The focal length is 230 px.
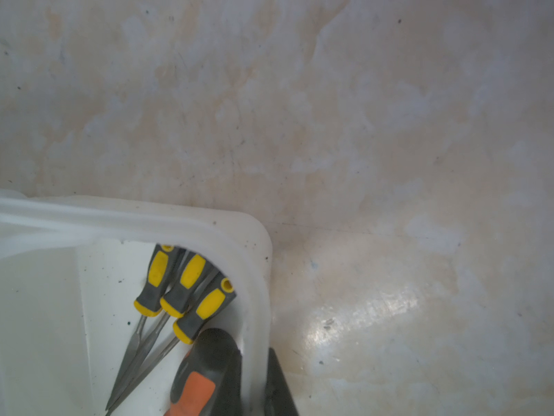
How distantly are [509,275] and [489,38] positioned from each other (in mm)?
100

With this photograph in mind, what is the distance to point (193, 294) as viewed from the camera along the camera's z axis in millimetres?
128

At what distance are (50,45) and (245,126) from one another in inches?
5.24

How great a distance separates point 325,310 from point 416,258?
0.180 ft

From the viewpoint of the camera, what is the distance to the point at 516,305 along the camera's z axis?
124 mm

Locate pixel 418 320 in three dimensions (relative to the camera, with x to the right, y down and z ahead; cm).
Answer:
(7.5, 5.6, 13.2)

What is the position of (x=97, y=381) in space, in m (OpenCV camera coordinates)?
(-0.133, 0.120, 0.156)

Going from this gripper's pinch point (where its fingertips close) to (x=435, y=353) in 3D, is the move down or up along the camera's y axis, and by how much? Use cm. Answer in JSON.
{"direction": "down", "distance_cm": 2.0}

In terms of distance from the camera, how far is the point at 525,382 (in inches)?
5.11

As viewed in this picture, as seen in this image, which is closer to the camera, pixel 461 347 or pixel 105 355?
pixel 461 347

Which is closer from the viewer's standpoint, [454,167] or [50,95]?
[454,167]

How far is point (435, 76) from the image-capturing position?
112 mm

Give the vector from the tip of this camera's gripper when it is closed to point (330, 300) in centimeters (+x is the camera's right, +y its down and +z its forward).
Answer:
(3.8, -0.3, 4.3)

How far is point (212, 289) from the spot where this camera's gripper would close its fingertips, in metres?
0.044

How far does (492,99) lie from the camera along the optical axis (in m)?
0.111

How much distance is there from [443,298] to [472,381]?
1.85 inches

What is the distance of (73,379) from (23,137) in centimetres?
16.4

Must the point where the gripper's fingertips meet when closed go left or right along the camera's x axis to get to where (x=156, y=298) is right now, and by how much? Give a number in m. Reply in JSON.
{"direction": "left", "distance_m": 0.061}

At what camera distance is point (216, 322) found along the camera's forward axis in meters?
0.142

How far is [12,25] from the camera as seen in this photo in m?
0.134

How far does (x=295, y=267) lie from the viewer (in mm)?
135

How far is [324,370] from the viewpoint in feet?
0.471

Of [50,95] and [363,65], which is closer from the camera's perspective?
[363,65]

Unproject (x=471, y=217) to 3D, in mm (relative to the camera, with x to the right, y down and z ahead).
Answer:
(91, 4, 120)

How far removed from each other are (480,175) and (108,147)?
202mm
